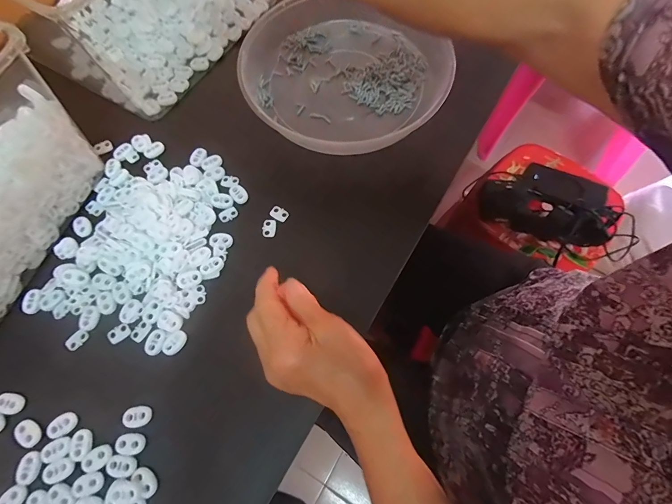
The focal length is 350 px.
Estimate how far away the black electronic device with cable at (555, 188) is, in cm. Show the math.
Opposite edges: (482, 184), (614, 225)
True size: about 26.6 cm
Size in the image = sqrt((614 - 482)^2 + (225 - 184)^2) = 138 px
Distance from the camera = focal length * true size / size in the image = 350 * 26.6 / 138 = 67.5 cm
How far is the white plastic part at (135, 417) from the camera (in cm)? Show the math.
Opposite edges: (122, 416), (152, 416)
True size: about 2.5 cm
Size in the image = 152 - 122 = 30 px
Distance from the camera = focal length * true size / size in the image = 350 * 2.5 / 30 = 29.2 cm
